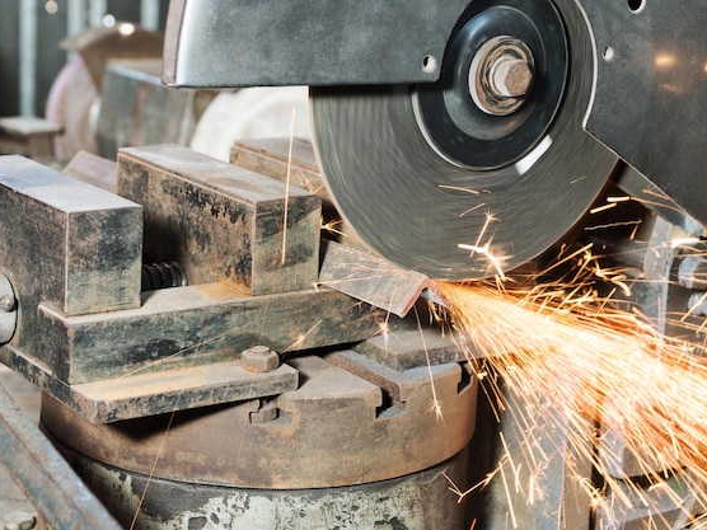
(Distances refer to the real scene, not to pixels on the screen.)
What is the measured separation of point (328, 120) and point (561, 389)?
0.85 m

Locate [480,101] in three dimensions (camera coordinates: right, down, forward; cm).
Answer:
(23, -29, 214)

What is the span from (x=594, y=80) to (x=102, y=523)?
3.64ft

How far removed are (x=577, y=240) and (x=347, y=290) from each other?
2.15ft

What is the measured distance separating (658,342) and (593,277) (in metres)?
0.19

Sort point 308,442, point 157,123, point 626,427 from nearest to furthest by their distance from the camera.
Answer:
point 308,442
point 626,427
point 157,123

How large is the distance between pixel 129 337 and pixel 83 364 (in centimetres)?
9

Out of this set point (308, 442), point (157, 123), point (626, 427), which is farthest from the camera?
point (157, 123)

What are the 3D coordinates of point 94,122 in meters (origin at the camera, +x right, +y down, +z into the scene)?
(-1.11, -0.61, 5.10)

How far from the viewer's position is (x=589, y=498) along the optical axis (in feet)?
8.54

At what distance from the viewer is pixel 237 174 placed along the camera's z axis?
233 cm

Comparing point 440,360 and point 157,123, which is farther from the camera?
point 157,123

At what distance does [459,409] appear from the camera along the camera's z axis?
229 cm

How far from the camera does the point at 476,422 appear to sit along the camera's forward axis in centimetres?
265

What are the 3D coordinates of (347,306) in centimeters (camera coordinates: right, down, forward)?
(-1, 8, 221)

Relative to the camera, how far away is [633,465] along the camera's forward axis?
8.41ft

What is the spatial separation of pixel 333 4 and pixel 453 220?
1.58 ft

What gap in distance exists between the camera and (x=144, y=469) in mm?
2139

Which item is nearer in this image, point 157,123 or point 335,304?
point 335,304

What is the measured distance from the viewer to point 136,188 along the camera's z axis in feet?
8.02

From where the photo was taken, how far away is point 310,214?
214 centimetres

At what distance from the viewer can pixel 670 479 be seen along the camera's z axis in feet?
8.94
